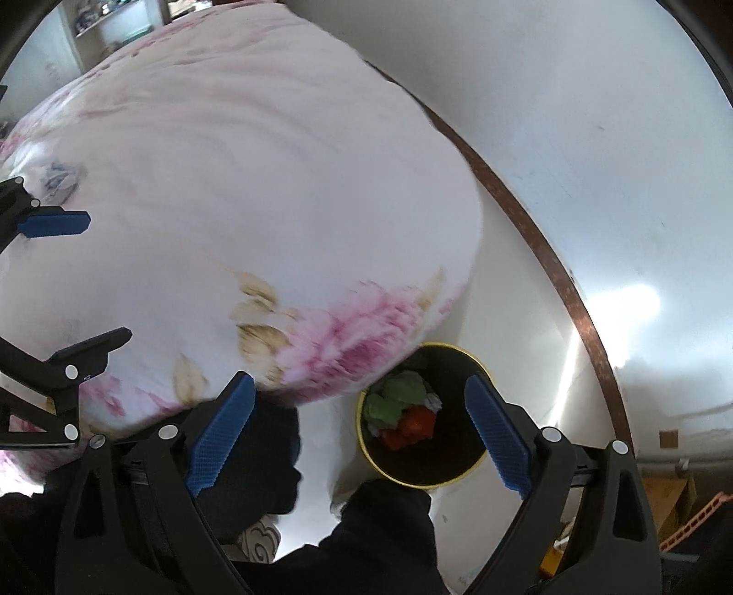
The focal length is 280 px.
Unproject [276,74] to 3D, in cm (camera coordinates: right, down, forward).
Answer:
(-9.2, -25.4, 22.7)

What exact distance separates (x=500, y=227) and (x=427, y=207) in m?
0.83

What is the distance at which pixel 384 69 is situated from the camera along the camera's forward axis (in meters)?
0.94

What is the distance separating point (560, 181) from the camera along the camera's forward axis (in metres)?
0.60

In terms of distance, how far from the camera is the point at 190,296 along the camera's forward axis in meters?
0.17

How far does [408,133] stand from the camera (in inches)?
8.48

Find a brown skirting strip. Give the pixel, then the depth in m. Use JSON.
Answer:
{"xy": [549, 274], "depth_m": 0.822}

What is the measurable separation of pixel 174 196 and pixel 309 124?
130 millimetres

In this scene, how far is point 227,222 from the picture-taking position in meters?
0.18

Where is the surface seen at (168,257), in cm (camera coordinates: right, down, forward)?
(-14.4, -3.5, 17.6)

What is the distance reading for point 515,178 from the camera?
76.0cm

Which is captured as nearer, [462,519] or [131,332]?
[131,332]

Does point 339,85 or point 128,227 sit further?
point 339,85

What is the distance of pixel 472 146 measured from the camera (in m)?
0.84

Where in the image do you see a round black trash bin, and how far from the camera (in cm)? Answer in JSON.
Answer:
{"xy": [451, 476], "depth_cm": 39.3}

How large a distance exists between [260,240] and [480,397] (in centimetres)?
16.2

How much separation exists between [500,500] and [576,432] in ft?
1.17

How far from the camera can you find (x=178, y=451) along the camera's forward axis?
0.06m

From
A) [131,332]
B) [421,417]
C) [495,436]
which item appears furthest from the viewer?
[421,417]
